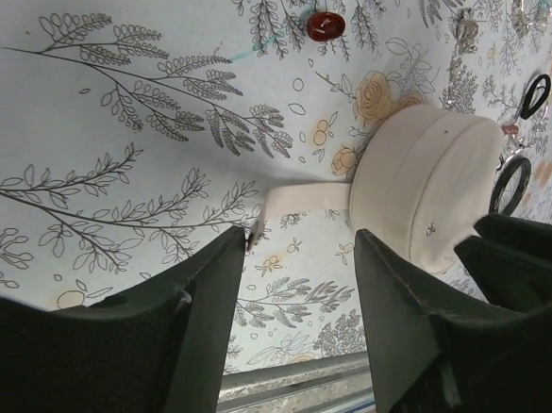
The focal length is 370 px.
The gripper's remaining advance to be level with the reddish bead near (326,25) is 8 centimetres.
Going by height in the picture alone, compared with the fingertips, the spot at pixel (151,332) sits lower.
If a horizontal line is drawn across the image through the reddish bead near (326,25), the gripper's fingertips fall below it.
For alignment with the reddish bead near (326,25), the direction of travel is right.
